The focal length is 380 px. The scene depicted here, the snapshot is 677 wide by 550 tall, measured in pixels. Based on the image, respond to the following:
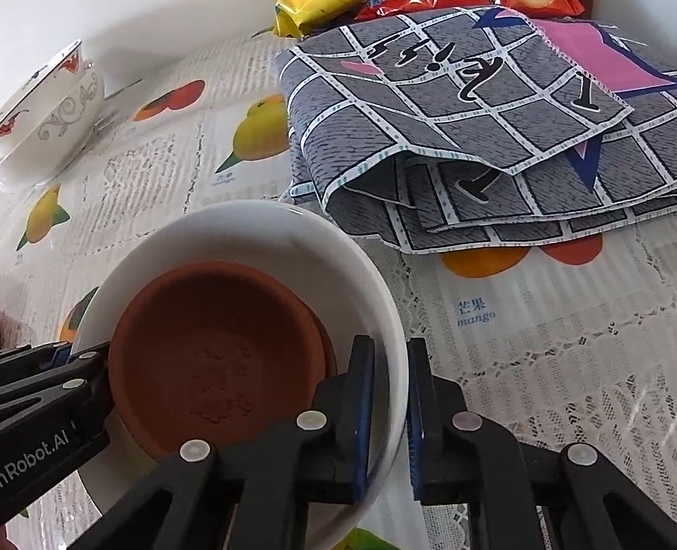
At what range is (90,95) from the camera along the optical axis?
0.997ft

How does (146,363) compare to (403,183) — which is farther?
(403,183)

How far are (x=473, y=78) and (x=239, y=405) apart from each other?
204mm

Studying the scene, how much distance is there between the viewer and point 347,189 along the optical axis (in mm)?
147

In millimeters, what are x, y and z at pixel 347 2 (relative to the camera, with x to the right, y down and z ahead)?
(0, -239, 267)

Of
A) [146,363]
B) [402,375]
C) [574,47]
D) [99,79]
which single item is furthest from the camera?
[99,79]

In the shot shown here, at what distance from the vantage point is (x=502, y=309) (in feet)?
0.483

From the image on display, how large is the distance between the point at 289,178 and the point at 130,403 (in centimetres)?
15.4

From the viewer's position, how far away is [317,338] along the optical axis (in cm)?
11.8

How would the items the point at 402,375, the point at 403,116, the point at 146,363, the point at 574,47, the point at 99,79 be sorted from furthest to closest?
the point at 99,79, the point at 574,47, the point at 403,116, the point at 146,363, the point at 402,375

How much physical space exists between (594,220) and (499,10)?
16.1 cm

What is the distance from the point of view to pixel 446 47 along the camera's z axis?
0.190 meters

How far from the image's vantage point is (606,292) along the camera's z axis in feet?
0.447

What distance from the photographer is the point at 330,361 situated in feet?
0.391

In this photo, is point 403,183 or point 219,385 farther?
point 403,183

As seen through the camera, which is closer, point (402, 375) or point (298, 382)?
point (402, 375)

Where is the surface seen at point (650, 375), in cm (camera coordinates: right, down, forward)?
(12.8, 4.6, 11.3)

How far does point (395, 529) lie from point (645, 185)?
0.189m

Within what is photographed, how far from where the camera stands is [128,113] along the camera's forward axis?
0.340 meters

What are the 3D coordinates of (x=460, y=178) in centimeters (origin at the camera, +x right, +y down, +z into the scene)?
(5.5, -4.4, 15.9)

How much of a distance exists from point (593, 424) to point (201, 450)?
0.135 metres

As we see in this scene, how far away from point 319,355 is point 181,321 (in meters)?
0.052

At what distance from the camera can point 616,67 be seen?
0.157 meters
